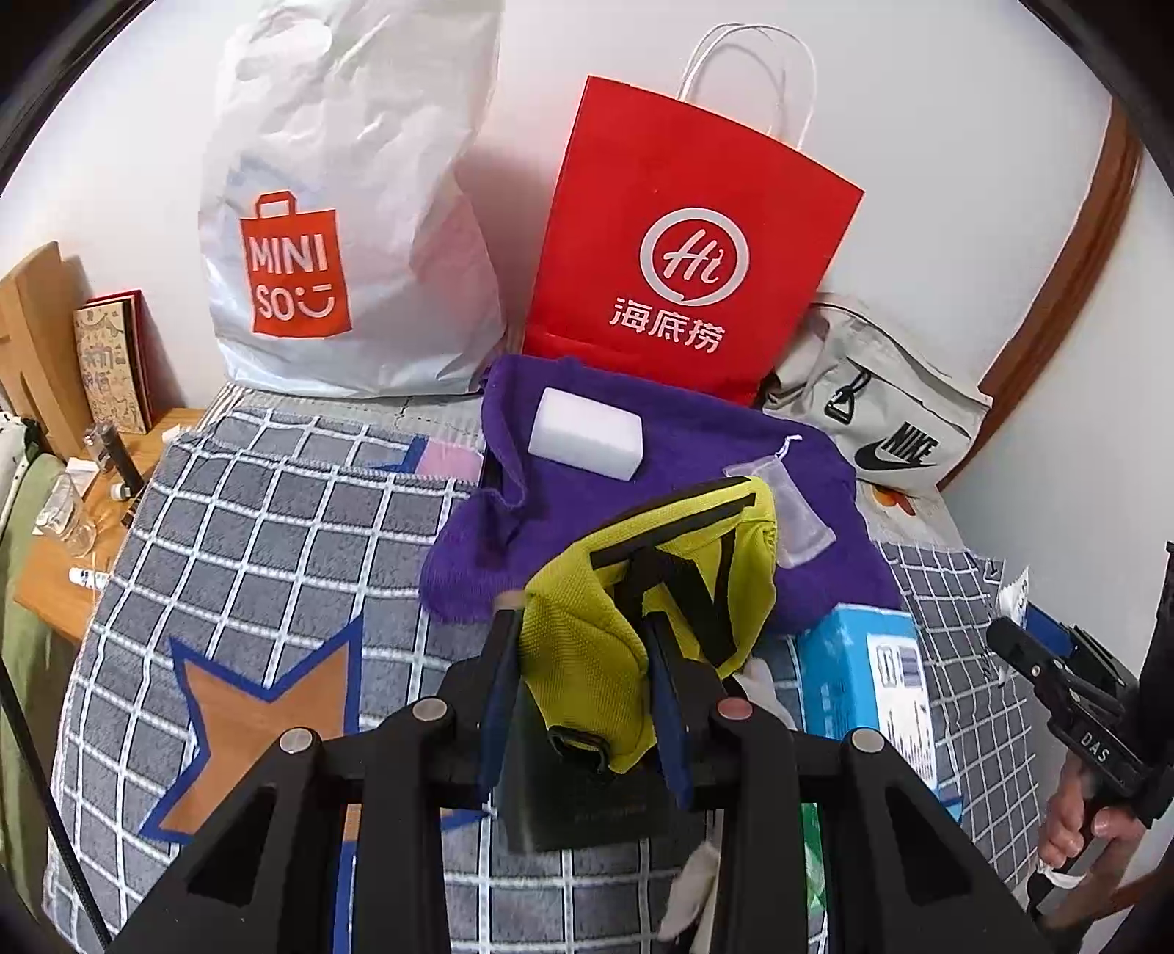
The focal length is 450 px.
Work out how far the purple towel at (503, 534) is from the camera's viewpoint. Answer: ~27.5 cm
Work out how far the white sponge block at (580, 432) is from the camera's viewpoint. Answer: ~31.6 cm
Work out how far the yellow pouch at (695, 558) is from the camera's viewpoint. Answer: ~13.5 cm
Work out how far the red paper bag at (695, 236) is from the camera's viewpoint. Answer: ~28.5 cm
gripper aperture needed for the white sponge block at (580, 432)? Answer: ~5.4 cm
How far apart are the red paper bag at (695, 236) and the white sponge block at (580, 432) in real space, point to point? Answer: ~17.5 cm
